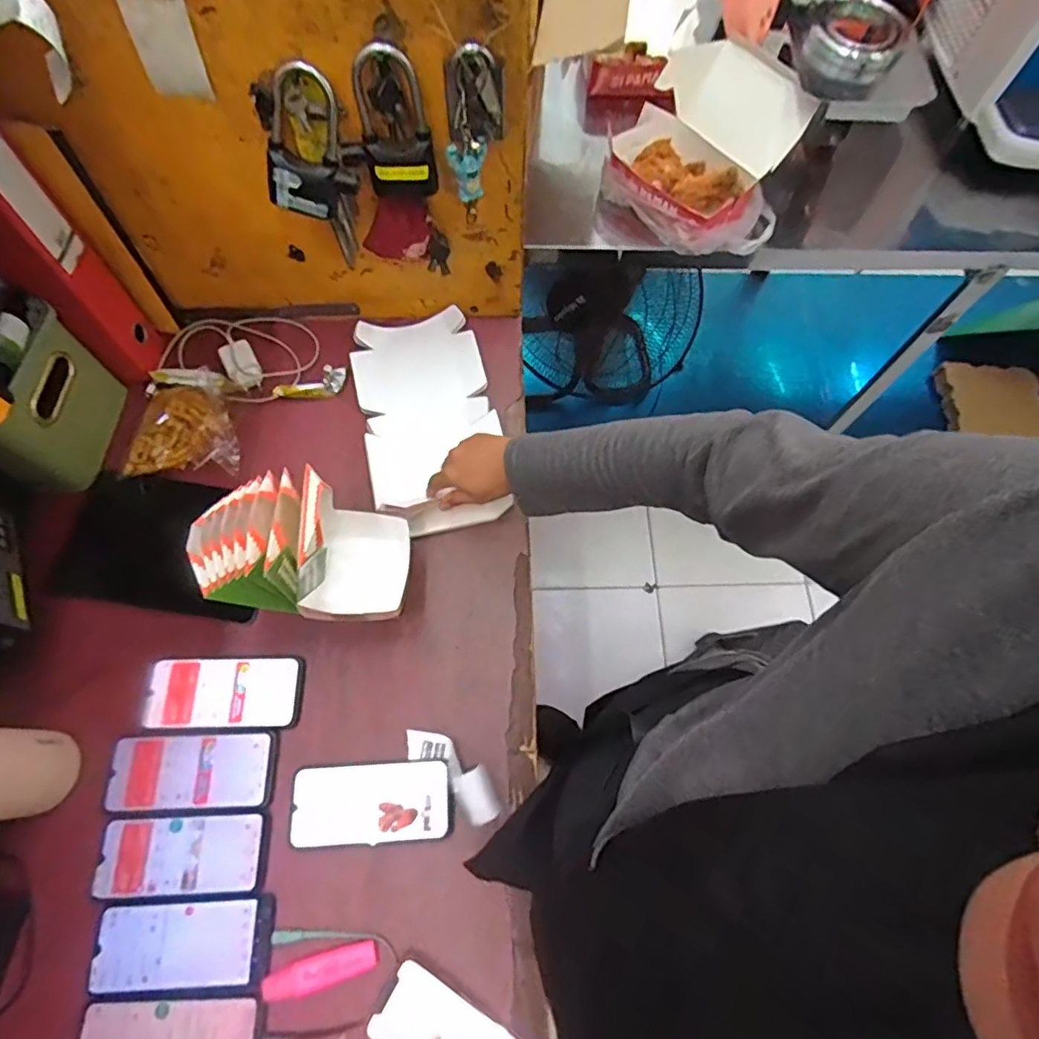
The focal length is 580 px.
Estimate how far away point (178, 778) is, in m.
0.615
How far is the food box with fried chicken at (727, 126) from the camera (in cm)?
82.7
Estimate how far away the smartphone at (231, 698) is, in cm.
64.7
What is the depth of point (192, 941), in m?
0.560
